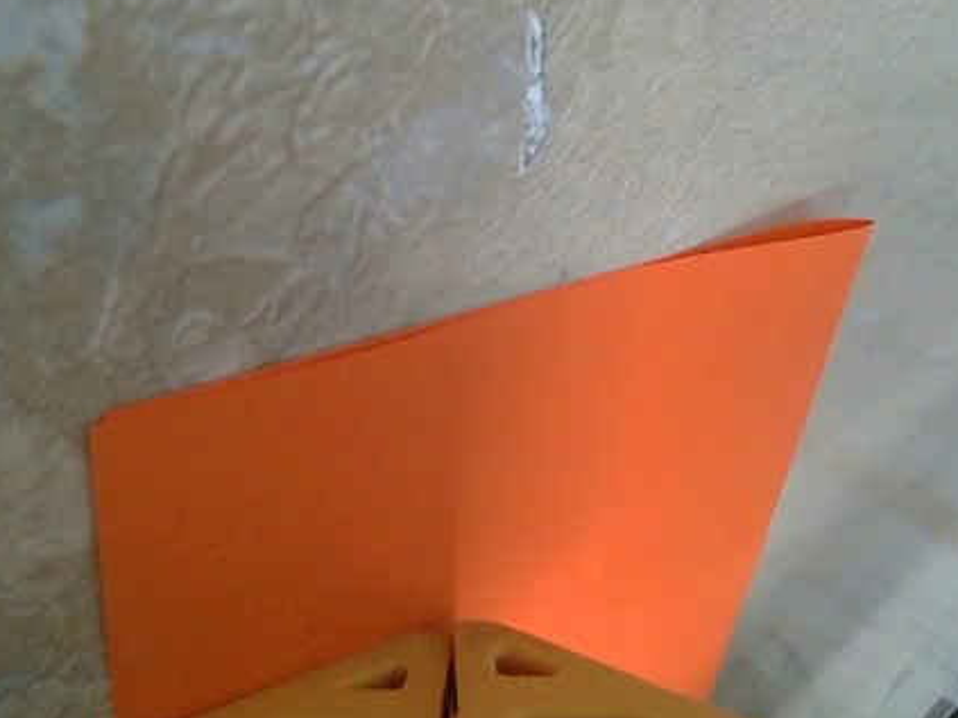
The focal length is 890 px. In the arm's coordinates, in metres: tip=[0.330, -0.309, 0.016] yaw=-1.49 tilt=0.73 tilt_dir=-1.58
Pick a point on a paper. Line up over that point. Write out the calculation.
Paper: pixel (490, 458)
Where the gripper would land: (442, 660)
Offset right in the image ≈ 0.004 m
Offset up in the image ≈ 0.025 m
Image right, in the arm's axes = (cos(yaw), sin(yaw)) = (cos(-1.49), sin(-1.49)) = (0.081, -0.997)
Image up, in the arm's axes = (-sin(yaw), cos(yaw)) = (0.997, 0.081)
Move = offset right · image right + offset up · image up = 0.004 · (0.081, -0.997) + 0.025 · (0.997, 0.081) = (0.025, -0.002) m
New position = tip + move = (0.330, -0.309) + (0.025, -0.002) = (0.355, -0.311) m
Distance to move = √(0.025² + (-0.002)²) = 0.025 m
Already lined up (within 0.02 m)? 0.025 ≥ 0.02, so no
